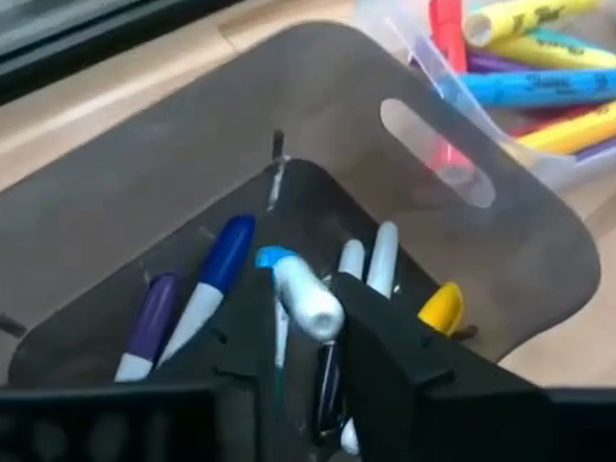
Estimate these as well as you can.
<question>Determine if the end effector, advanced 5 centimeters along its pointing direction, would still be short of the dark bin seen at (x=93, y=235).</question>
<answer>Yes.</answer>
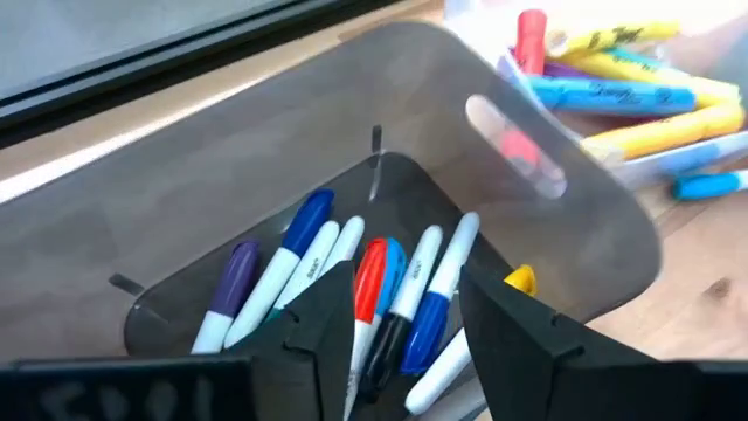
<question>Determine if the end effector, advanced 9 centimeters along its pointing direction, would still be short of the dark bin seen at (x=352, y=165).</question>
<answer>Yes.</answer>
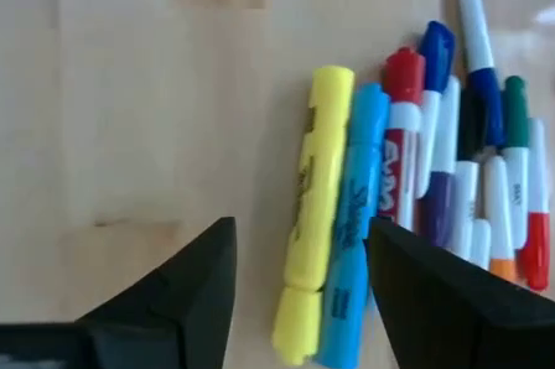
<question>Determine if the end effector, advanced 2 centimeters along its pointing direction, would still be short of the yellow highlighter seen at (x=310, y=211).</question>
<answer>Yes.</answer>
